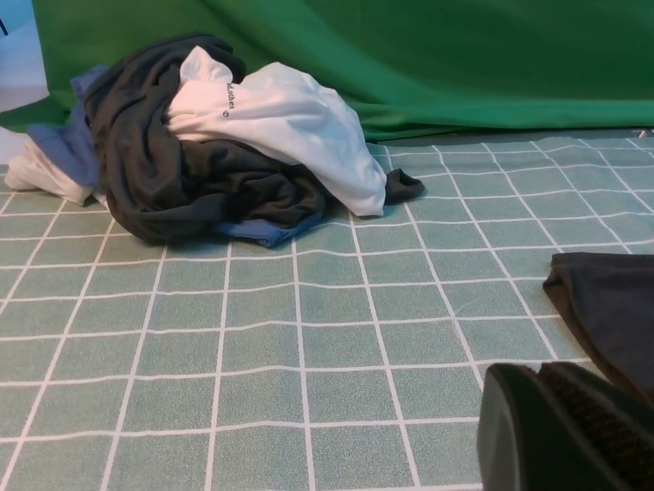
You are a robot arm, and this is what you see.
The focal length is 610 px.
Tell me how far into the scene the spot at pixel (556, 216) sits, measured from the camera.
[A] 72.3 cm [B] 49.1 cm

B

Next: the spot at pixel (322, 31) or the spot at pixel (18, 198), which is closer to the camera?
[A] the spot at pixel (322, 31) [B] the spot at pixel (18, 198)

B

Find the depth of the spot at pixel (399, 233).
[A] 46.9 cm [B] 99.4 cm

A

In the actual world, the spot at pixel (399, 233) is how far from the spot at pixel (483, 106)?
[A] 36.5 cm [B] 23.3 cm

B

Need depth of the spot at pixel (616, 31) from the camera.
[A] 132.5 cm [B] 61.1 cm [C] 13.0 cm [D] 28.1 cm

B

